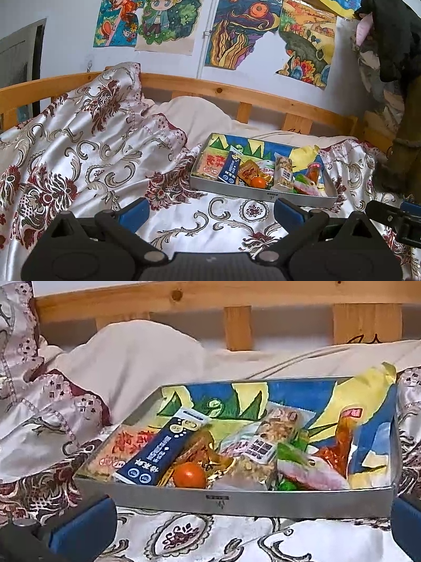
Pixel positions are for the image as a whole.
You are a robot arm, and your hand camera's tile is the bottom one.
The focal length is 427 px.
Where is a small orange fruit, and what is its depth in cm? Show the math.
Position in the image: (190, 475)
Edge pixels: (171, 475), (206, 475)
Size in pixels = 206 - 171 = 35 px
Actual size ≈ 3.6 cm
Depth = focal length * actual size / size in pixels = 427 * 3.6 / 35 = 43.9 cm
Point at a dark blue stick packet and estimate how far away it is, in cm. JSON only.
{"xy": [158, 453], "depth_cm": 48.4}
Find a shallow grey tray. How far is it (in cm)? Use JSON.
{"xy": [306, 507], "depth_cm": 38.2}
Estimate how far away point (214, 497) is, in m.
0.403
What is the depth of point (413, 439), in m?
0.469
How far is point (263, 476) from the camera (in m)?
0.396
